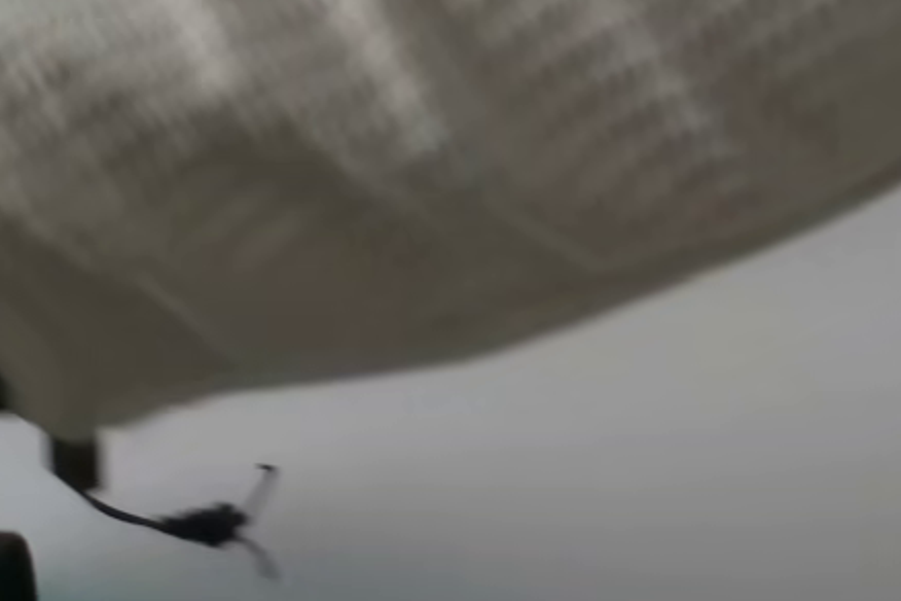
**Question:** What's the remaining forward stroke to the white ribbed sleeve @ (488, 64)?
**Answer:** ~7.4 centimeters

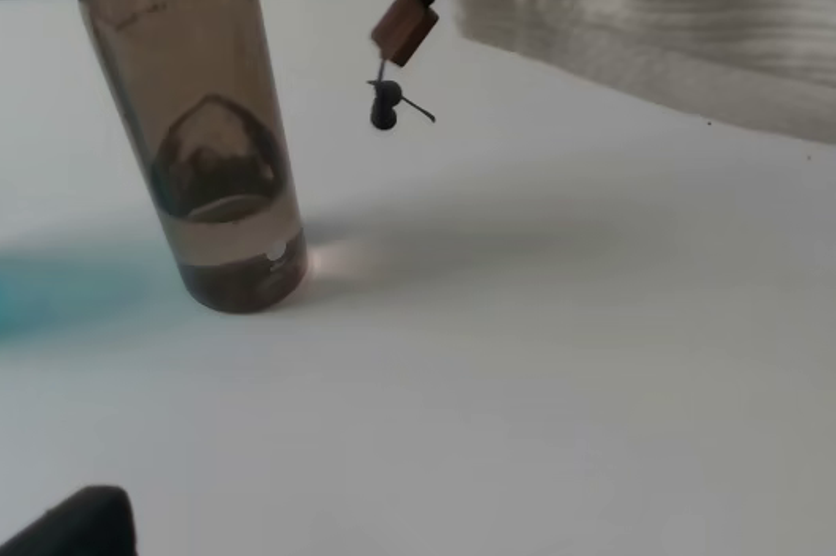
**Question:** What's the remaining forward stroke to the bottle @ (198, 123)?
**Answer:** ~29.2 centimeters

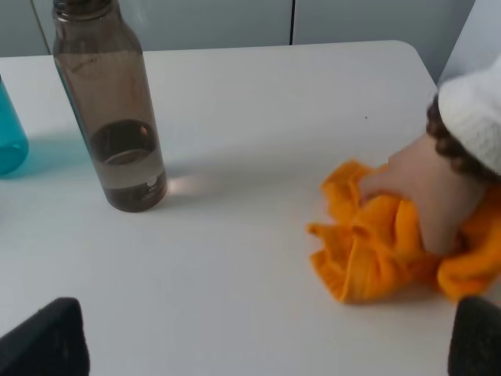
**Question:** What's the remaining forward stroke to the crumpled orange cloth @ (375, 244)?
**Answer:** ~23.2 centimeters

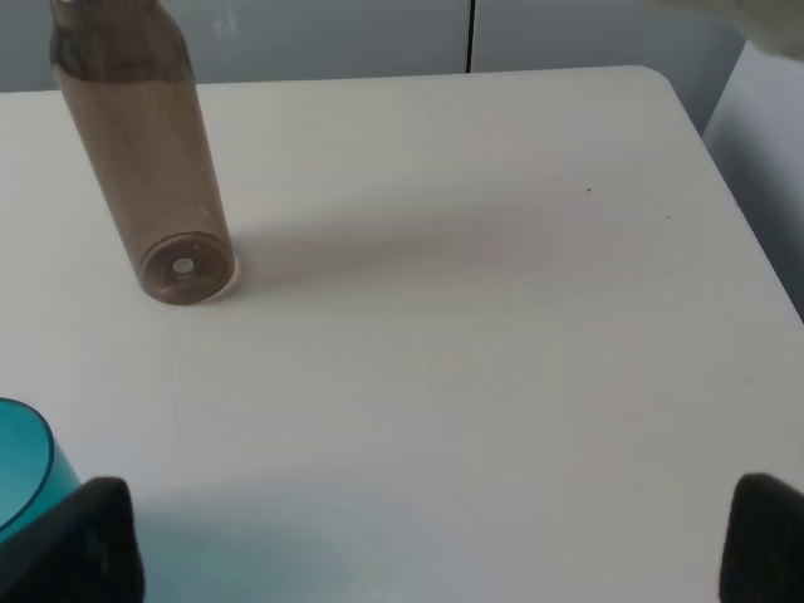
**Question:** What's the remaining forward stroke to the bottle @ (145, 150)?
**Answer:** ~29.0 centimeters

